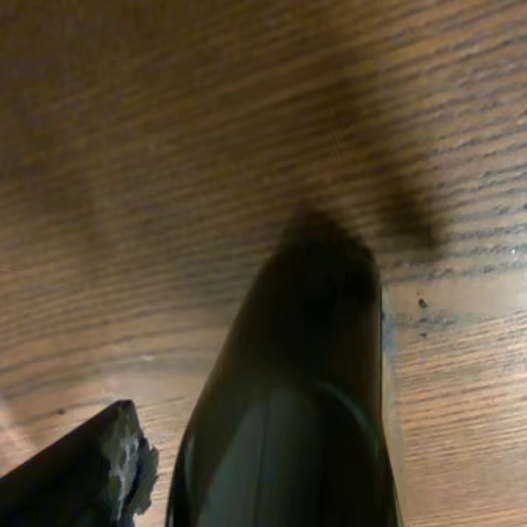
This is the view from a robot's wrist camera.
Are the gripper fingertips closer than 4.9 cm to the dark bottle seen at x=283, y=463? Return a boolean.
true
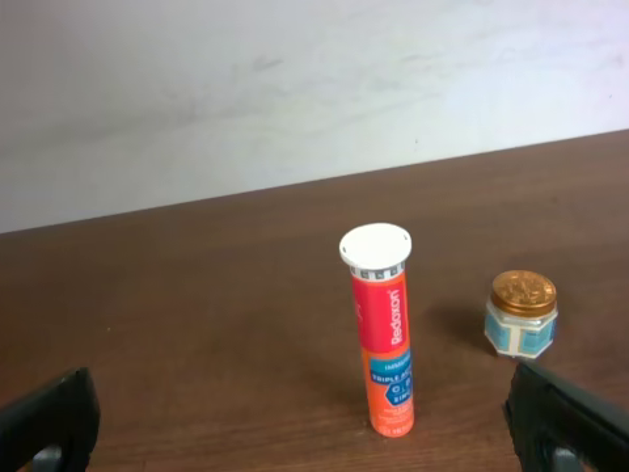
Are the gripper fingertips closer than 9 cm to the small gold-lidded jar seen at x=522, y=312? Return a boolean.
false
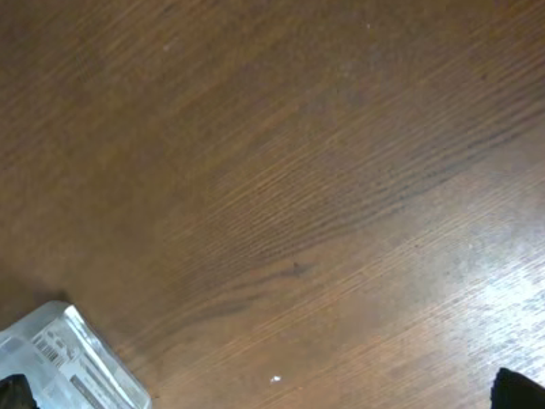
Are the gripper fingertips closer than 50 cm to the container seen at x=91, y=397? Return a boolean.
true
